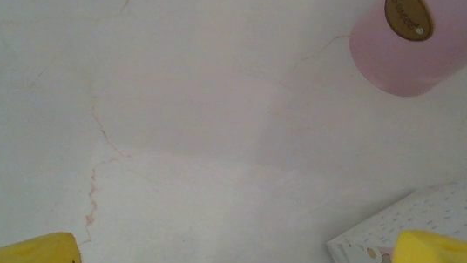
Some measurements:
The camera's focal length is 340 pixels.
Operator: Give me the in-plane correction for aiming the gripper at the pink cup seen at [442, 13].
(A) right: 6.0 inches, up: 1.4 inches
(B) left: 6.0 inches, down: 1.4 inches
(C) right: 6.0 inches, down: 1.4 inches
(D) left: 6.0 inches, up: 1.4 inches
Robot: (A) right: 6.0 inches, up: 1.4 inches
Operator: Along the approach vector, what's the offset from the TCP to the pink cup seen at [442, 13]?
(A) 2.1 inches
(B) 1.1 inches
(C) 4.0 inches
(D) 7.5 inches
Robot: (D) 7.5 inches
